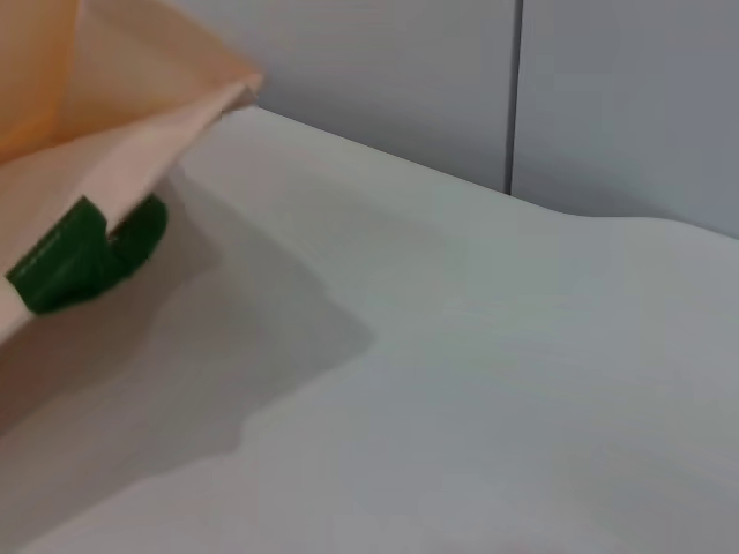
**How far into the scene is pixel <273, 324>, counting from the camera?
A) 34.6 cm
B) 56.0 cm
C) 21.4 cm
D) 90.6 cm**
A)

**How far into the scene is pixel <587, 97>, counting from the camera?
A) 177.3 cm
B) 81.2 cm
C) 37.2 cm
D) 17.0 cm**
C)

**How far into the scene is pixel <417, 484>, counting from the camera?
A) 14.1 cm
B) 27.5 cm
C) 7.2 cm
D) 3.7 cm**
B)

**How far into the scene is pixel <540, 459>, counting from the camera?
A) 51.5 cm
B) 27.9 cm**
B)

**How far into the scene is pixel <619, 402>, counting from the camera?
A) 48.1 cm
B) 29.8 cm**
B)

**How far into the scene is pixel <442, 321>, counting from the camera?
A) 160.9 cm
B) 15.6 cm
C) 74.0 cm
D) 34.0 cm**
D)

